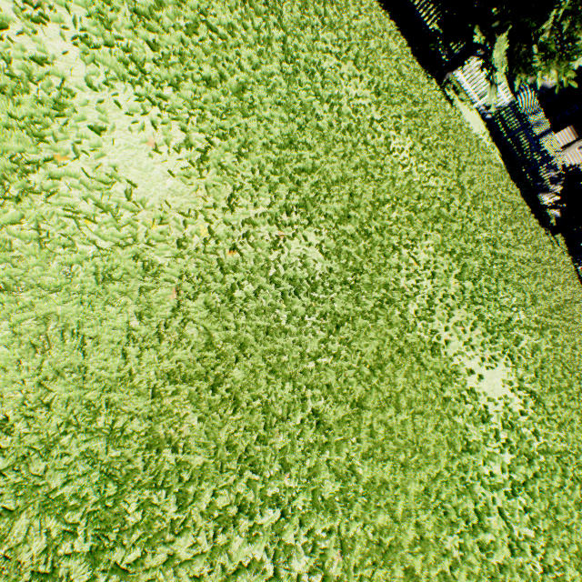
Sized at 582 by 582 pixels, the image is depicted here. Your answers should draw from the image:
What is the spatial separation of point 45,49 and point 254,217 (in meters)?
2.20

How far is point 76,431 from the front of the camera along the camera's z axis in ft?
5.88

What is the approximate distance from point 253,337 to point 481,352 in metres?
4.87

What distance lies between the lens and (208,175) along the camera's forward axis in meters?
3.08

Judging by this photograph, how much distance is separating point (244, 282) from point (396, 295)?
8.13 ft

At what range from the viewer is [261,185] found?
343 cm

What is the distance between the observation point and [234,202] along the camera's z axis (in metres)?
3.11

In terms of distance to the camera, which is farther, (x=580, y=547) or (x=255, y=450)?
(x=580, y=547)

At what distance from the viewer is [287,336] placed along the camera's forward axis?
2.91 metres

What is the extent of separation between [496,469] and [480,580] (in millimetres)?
1557

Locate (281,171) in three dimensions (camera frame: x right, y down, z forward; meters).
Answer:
(-0.12, -1.53, 3.73)

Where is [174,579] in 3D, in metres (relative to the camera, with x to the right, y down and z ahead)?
(-0.73, 1.81, 1.82)

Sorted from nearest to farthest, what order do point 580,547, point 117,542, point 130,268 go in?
1. point 117,542
2. point 130,268
3. point 580,547

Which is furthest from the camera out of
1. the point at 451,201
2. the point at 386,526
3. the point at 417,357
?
the point at 451,201

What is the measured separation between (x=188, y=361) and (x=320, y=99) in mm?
4870

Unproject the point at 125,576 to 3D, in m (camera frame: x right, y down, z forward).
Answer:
(-0.93, 1.61, 1.65)

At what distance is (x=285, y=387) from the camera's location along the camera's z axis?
2.75 m

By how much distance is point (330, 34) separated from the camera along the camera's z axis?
622 cm

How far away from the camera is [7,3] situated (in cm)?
245

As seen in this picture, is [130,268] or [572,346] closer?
[130,268]

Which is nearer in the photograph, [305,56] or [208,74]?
[208,74]

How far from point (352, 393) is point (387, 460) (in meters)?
0.81

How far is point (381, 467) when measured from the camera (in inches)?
119
